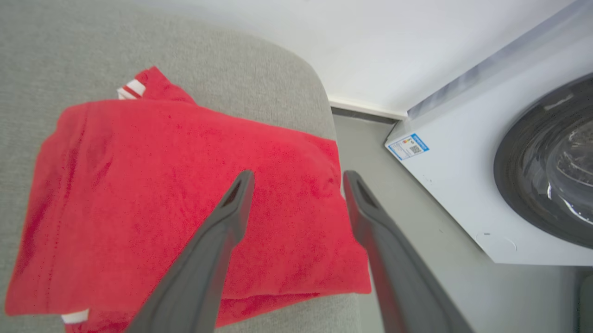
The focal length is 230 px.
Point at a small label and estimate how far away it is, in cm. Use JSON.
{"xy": [407, 145], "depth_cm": 81.1}
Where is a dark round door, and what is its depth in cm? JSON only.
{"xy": [546, 171], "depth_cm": 53.7}
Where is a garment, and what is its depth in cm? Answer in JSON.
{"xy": [161, 185], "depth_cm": 14.1}
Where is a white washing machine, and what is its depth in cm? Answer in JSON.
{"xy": [463, 185], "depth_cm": 78.0}
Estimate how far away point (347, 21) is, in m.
0.440
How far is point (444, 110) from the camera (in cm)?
66.9
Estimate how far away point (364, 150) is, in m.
0.864
